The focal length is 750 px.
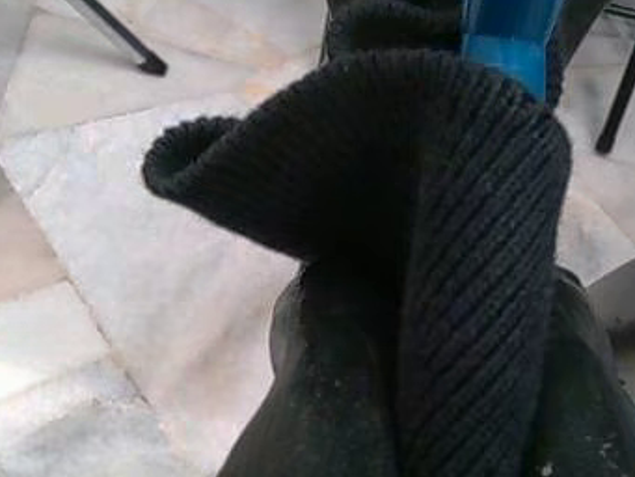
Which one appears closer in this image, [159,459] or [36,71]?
[159,459]

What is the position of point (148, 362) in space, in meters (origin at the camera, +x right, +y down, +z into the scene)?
(-0.198, 0.147, 0.887)

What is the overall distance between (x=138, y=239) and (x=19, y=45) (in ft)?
1.198

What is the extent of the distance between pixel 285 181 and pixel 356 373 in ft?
0.068

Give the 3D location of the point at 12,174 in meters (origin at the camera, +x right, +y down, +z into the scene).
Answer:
(-0.397, -0.082, 1.003)

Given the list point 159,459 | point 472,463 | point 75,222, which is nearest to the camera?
point 472,463

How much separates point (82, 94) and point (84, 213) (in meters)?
0.191

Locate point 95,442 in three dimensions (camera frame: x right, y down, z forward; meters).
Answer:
(-0.247, 0.229, 0.841)

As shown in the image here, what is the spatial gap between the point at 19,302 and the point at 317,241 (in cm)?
91.3

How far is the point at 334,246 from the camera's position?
0.271 feet

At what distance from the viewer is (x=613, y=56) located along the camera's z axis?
1156 mm

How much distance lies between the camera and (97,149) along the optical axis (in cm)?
102.6

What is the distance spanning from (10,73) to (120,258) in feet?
1.103

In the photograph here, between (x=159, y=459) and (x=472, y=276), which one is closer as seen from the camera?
(x=472, y=276)

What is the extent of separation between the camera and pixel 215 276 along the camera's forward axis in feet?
3.104

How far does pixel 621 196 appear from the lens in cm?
103.4

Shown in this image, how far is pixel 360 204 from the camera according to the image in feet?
0.247

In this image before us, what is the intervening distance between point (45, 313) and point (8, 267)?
0.082m

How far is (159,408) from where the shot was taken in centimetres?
86.1

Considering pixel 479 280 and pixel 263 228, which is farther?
pixel 263 228

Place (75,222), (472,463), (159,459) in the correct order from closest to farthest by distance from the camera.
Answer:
(472,463) → (159,459) → (75,222)

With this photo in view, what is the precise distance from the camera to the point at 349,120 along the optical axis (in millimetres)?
68

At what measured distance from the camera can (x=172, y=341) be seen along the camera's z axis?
0.902 meters
